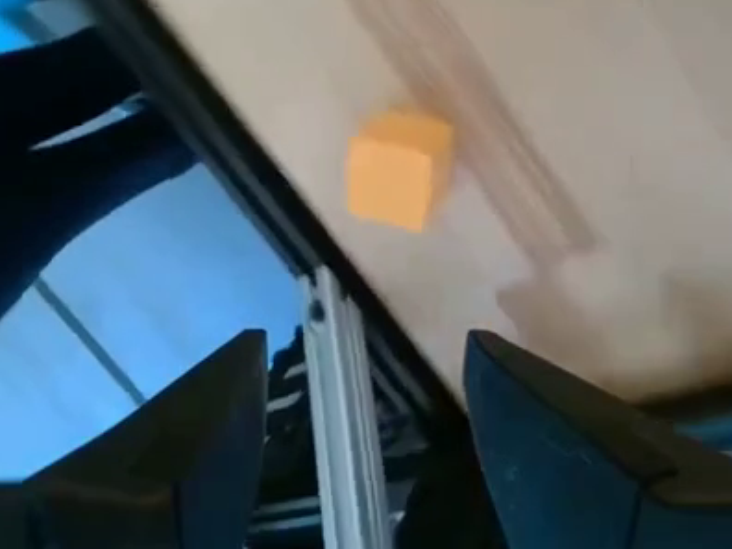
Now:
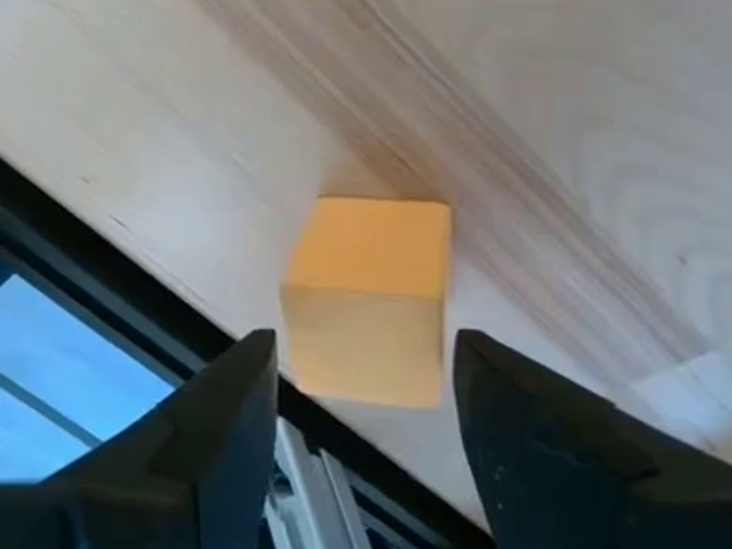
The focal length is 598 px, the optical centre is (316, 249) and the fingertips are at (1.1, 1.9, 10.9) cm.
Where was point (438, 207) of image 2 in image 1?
[449, 126]
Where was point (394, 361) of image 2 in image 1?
[404, 191]
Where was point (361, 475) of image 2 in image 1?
[372, 325]
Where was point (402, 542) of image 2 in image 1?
[393, 390]
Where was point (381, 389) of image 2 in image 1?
[393, 213]
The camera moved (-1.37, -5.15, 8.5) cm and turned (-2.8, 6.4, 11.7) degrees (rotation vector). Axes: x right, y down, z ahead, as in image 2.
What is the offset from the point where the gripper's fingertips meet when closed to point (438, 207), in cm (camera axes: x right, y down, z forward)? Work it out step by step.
In image 1: (449, 126)
Lens distortion: small
Corrected for the turn = (449, 126) rotated by (2.8, -6.4, -11.7) degrees = (352, 80)
Shift in y = 80 - 207 = -127 px
Pixels from centre = 80 - 249 = -169 px
Depth = (focal length * move down - pixels from centre * move ahead) / shift = (598 * (-5.15) - (-169) * 8.5) / (-127) = (-3079.7 - (-1436.5)) / (-127) = -1643.2 / (-127) = 12.9 cm
Right of the camera = (x - centre x) * depth / focal length = (438 - 316) * 12.9 / 598 = 2.6 cm
Down from the camera = (y - centre y) * depth / focal length = (207 - 249) * 12.9 / 598 = -0.9 cm
From the fingertips = (right, down, depth) - fingertips = (2.6, -0.9, 12.9) - (1.1, 1.9, 10.9) = (1.5, -2.8, 2.0) cm
Between the fingers? no
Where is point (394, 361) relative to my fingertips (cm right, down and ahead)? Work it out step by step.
In image 1: (404, 191)
Lens distortion: small
Corrected for the turn = (404, 191) rotated by (2.8, -6.4, -11.7) degrees = (321, 152)
Shift in y = 152 - 361 = -209 px
Pixels from centre = 152 - 249 = -97 px
Depth = (focal length * move down - pixels from centre * move ahead) / shift = (598 * (-5.15) - (-97) * 8.5) / (-209) = (-3079.7 - (-824.5)) / (-209) = -2255.2 / (-209) = 10.8 cm
Right of the camera = (x - centre x) * depth / focal length = (394 - 316) * 10.8 / 598 = 1.4 cm
Down from the camera = (y - centre y) * depth / focal length = (361 - 249) * 10.8 / 598 = 2.0 cm
From the fingertips = (right, down, depth) - fingertips = (1.4, 2.0, 10.8) - (1.1, 1.9, 10.9) = (0.3, 0.1, -0.1) cm
Between the fingers? yes
